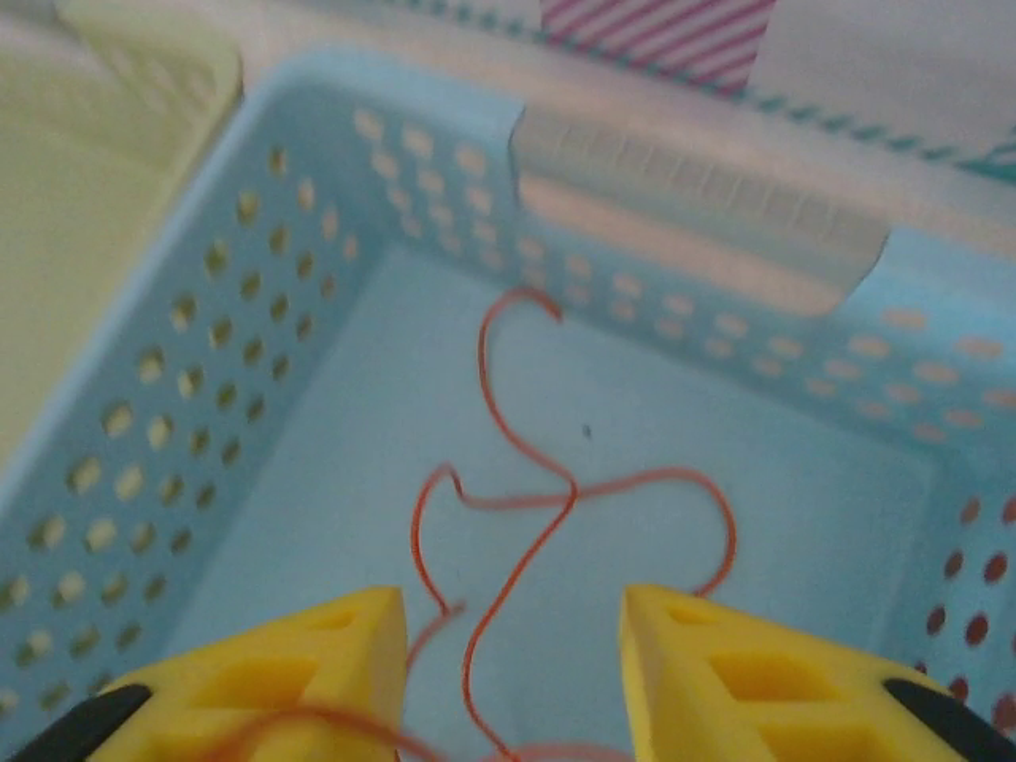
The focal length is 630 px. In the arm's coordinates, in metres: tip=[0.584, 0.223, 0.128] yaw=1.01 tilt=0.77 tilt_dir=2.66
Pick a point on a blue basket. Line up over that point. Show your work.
Blue basket: at (238, 365)
Spot straight below the gripper: (537, 600)
Offset right in the image ~ -0.080 m
Offset up in the image ~ 0.064 m
Image right, in the arm's axes = (cos(yaw), sin(yaw)) = (cos(1.01), sin(1.01)) = (0.532, 0.847)
Image up, in the arm's axes = (-sin(yaw), cos(yaw)) = (-0.847, 0.532)
Move = offset right * image right + offset up * image up = -0.080 * (0.532, 0.847) + 0.064 * (-0.847, 0.532) = (-0.097, -0.034) m
New position = tip + move = (0.584, 0.223) + (-0.097, -0.034) = (0.487, 0.189) m
Length of the move = sqrt((-0.097)**2 + (-0.034)**2) = 0.103 m
Lined up already (within 0.02 m)? 0.103 >= 0.02, so no
